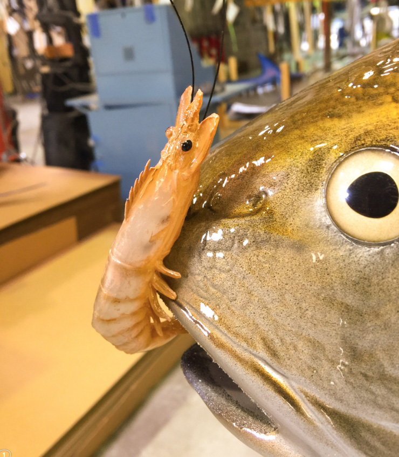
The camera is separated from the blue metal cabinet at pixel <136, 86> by 4.3 metres.
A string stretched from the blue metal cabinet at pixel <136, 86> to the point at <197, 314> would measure 3.1 metres.
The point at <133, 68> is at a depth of 4.2 metres.
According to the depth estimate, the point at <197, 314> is 1.4 metres from the camera.
